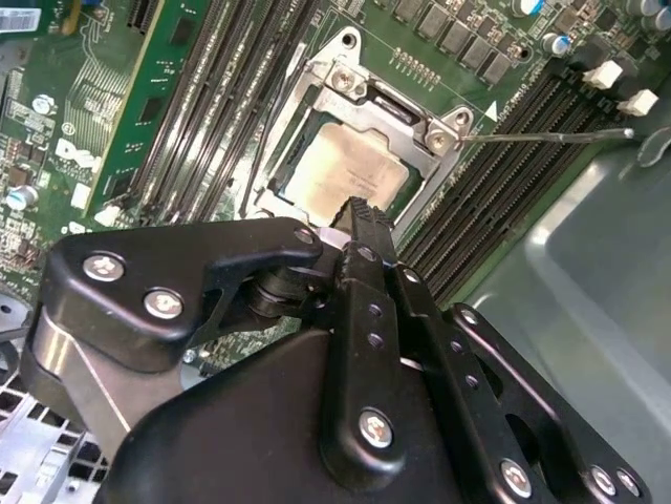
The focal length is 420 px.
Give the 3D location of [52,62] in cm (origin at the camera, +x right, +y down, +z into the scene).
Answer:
(-10.8, -7.2, 15.8)

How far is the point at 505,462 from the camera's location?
0.221ft

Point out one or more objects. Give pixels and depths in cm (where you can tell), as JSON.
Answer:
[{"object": "thin wire locking lever", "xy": [544, 134]}, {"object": "cpu cover", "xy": [347, 78], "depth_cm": 16.0}]

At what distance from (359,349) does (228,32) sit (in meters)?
0.132

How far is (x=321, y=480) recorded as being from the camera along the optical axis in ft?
0.191

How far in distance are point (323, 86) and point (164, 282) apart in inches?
4.55

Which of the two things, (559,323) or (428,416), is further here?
(559,323)

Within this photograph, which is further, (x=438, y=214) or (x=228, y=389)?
(x=438, y=214)

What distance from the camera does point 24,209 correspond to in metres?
0.188

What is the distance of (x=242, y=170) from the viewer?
7.11 inches

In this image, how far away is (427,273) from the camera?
21.0 centimetres

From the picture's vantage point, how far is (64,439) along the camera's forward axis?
23.0 cm

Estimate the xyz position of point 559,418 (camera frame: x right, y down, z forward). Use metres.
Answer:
(0.051, 0.038, 0.092)

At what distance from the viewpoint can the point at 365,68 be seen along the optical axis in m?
0.162

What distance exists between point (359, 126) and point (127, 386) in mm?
132

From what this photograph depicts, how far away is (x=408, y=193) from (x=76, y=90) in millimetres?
142

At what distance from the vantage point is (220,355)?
237 millimetres
